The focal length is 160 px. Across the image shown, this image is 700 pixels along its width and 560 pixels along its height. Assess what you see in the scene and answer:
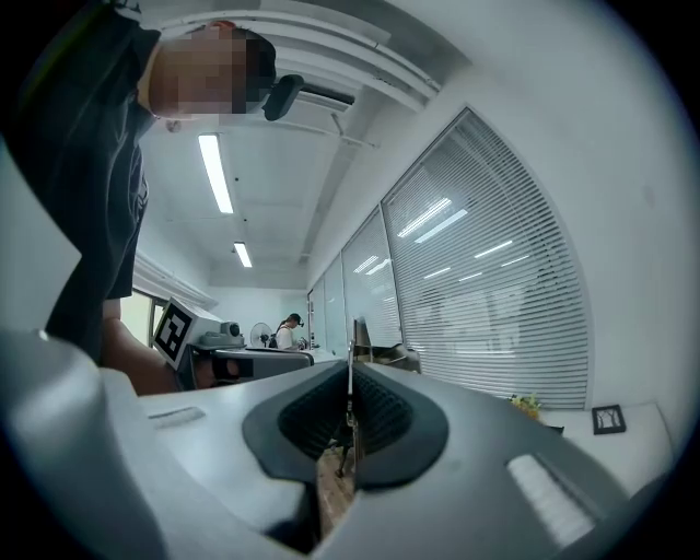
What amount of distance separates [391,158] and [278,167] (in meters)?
1.697

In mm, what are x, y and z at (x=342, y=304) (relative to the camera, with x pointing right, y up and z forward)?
(-106, -388, 2343)

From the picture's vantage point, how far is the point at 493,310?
632mm

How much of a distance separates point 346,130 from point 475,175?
71.22 inches

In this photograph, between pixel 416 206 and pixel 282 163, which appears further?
pixel 282 163

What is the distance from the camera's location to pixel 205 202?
2.202 m

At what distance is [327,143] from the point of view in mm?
1774

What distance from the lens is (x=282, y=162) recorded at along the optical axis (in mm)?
2005

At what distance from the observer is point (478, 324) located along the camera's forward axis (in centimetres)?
69.7

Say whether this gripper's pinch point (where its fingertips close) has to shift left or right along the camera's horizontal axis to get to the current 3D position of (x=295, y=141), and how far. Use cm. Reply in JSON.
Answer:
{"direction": "left", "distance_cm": 70.1}

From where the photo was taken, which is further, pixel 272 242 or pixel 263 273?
pixel 263 273

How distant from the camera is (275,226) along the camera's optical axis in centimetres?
341.1

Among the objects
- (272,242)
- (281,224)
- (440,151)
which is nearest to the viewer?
(440,151)

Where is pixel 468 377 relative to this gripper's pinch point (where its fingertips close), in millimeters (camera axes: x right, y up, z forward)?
(635, -480, 582)

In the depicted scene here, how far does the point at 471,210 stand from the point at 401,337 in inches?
37.85

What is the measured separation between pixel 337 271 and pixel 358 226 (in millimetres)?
923

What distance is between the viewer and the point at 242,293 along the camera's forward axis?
4.281m

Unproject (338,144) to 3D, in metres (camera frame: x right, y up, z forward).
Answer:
(-0.147, 1.660, 1.746)

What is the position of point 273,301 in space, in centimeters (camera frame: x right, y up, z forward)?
(-225.5, -70.5, 461.8)

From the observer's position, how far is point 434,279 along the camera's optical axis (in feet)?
3.210

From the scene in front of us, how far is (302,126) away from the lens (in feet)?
4.318

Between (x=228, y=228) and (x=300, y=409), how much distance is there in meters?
4.008

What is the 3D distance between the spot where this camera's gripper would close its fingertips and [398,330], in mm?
1231

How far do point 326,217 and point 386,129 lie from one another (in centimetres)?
219.4

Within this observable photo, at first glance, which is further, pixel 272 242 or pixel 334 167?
pixel 272 242

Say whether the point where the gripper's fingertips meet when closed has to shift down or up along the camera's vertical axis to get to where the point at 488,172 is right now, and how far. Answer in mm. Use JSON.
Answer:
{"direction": "up", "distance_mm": 601}

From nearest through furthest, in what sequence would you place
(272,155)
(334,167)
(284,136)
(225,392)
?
(225,392) < (284,136) < (272,155) < (334,167)
